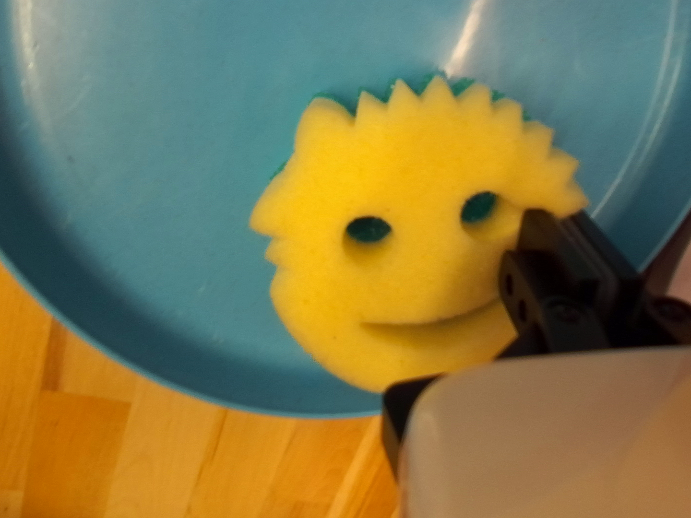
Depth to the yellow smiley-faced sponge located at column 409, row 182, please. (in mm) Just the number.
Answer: 144
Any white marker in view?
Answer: No
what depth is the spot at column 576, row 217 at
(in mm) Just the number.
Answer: 142
